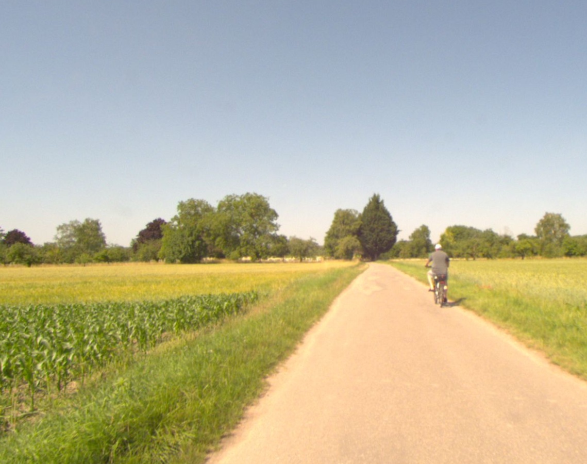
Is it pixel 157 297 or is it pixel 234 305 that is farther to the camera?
pixel 157 297

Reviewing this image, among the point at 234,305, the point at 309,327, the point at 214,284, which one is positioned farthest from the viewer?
the point at 214,284

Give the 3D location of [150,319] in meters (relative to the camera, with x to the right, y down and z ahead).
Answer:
(-3.43, 2.19, 12.19)

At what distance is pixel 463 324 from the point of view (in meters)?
10.2

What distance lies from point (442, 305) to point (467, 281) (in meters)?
10.4

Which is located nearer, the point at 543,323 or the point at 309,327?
the point at 543,323

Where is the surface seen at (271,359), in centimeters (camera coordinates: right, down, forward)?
(-28, 189, 696)

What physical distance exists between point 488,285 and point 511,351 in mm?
12189

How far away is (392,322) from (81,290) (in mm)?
20122

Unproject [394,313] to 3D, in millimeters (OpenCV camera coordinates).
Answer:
(2783, 2179, 12208)

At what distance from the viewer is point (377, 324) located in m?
10.5

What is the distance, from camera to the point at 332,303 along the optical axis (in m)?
14.8

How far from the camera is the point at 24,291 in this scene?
85.9 feet

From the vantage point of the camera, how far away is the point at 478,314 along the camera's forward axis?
36.2 feet

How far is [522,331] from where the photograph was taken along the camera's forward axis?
8.13m

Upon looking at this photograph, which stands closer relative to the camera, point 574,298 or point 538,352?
point 538,352

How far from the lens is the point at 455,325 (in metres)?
10.1

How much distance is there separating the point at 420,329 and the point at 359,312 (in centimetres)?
335

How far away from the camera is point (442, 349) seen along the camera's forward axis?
299 inches

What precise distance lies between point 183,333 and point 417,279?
20412mm

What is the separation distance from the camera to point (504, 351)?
7330mm

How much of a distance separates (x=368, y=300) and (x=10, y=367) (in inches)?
430

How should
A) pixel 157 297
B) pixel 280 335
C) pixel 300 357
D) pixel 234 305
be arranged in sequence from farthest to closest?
pixel 157 297 > pixel 234 305 > pixel 280 335 > pixel 300 357
